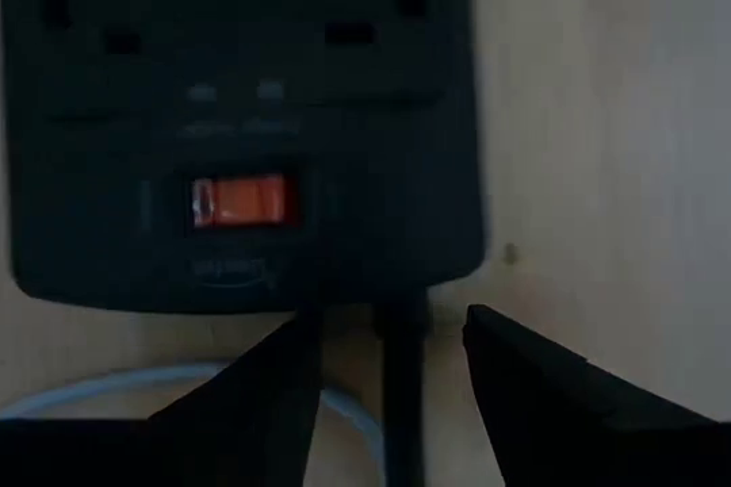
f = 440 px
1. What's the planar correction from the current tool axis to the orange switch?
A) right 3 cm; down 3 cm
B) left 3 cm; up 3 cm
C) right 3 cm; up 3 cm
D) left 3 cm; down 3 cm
B
